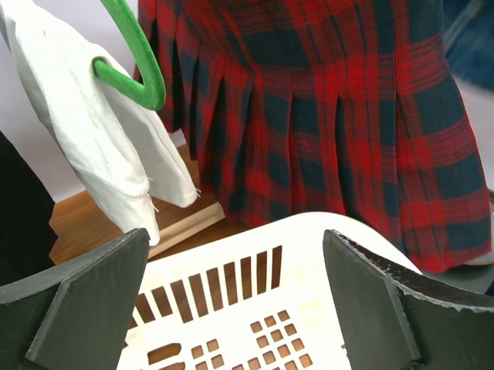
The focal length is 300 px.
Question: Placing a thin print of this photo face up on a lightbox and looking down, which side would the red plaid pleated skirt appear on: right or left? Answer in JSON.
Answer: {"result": "right"}

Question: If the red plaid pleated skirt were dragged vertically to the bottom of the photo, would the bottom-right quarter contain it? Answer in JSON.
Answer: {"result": "yes"}

